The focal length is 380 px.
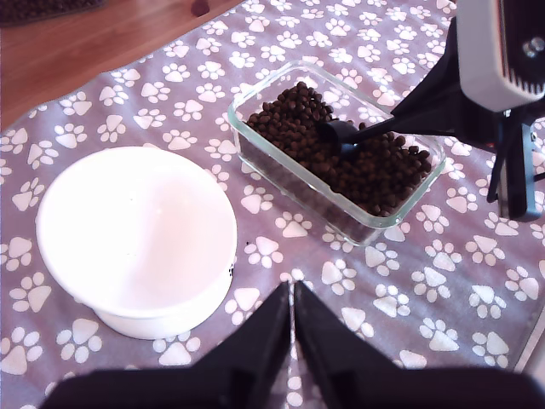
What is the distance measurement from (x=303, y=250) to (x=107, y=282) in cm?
16.5

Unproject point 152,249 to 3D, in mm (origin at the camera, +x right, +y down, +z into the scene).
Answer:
(-97, 31, 296)

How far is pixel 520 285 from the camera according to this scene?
13.83 inches

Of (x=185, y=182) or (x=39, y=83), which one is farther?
(x=39, y=83)

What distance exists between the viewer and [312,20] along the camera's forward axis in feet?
1.782

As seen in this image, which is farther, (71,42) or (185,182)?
(71,42)

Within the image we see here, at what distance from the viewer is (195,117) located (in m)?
0.426

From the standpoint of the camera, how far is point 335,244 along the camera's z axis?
0.357 m

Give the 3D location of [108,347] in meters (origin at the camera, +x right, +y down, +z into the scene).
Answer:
(-0.128, 0.104, 0.291)

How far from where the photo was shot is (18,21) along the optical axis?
1.565 ft

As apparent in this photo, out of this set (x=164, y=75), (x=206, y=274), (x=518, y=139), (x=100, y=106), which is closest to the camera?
(x=518, y=139)

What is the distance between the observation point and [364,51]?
51.8 cm

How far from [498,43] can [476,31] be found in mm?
11

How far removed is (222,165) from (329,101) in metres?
0.160

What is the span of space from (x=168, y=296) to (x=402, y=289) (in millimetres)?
200

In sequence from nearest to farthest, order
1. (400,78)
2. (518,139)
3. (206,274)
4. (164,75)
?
(518,139) < (206,274) < (164,75) < (400,78)

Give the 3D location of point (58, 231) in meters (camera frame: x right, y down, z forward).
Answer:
(-0.140, 0.014, 0.246)

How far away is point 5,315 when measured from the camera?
0.295 metres

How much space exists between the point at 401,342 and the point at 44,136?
1.250 feet

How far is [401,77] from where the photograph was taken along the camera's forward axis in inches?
19.53

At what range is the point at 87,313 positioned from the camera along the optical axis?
0.302 meters

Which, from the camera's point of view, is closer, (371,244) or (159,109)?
(371,244)

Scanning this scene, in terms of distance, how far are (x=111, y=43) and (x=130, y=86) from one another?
0.288 feet
